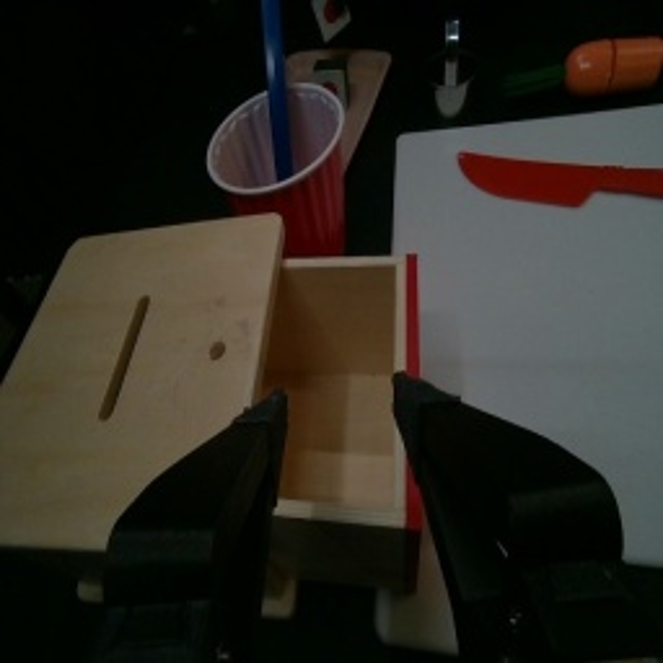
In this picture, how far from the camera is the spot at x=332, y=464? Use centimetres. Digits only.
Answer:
24.8
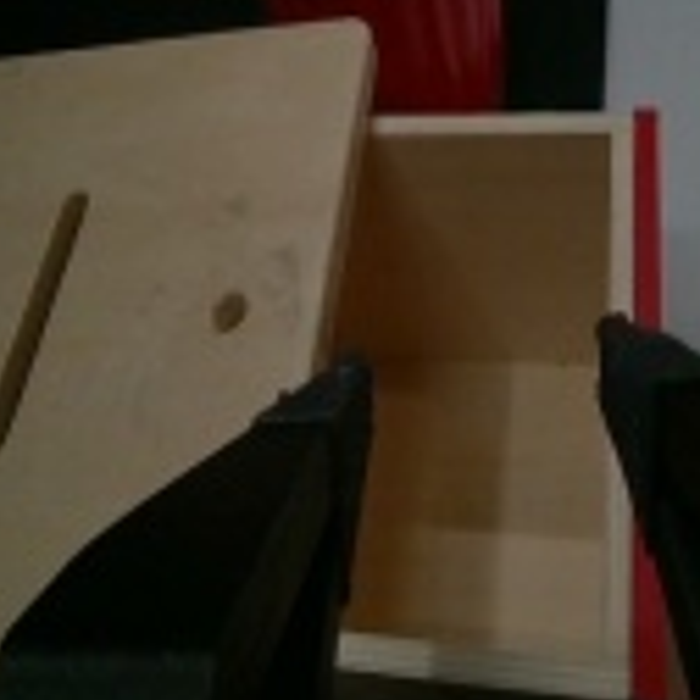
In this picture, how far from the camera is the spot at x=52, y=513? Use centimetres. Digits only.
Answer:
18.6
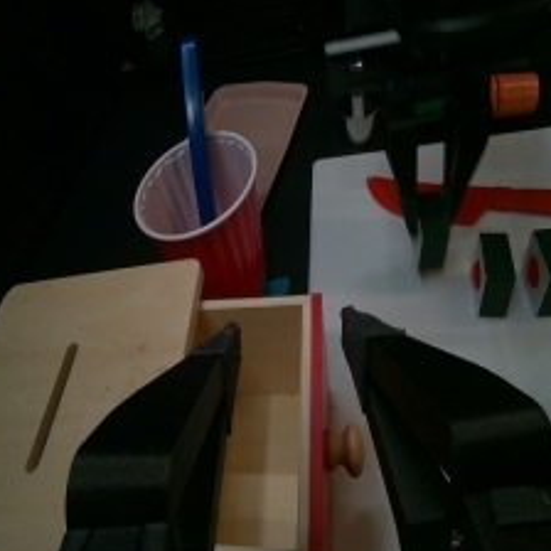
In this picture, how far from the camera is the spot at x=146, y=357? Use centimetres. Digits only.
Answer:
20.4
